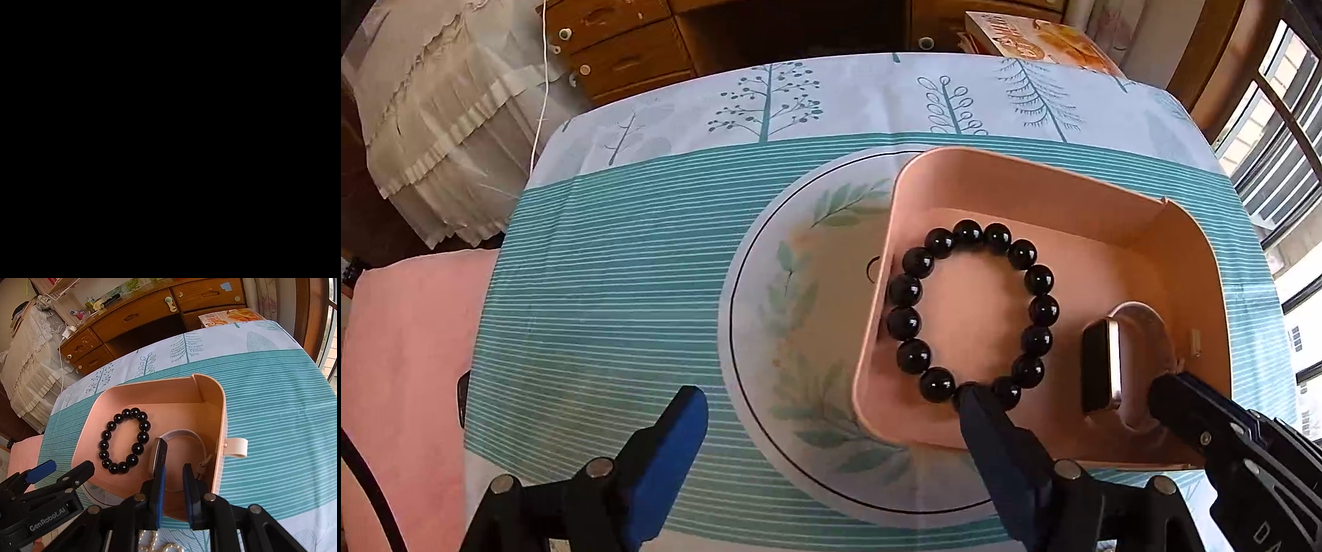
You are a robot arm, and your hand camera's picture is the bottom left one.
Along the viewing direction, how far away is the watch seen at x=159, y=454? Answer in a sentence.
In this image, the depth of the watch seen at x=159, y=454 is roughly 0.151 meters.

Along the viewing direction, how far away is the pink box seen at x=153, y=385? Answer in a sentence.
In this image, the depth of the pink box seen at x=153, y=385 is roughly 0.178 meters.

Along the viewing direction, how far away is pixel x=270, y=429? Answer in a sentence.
In this image, the depth of pixel x=270, y=429 is roughly 0.136 meters.

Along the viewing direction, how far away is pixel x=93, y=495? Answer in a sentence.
In this image, the depth of pixel x=93, y=495 is roughly 0.178 meters.

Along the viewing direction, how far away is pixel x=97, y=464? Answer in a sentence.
In this image, the depth of pixel x=97, y=464 is roughly 0.186 meters.

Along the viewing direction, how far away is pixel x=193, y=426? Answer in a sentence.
In this image, the depth of pixel x=193, y=426 is roughly 0.169 meters.

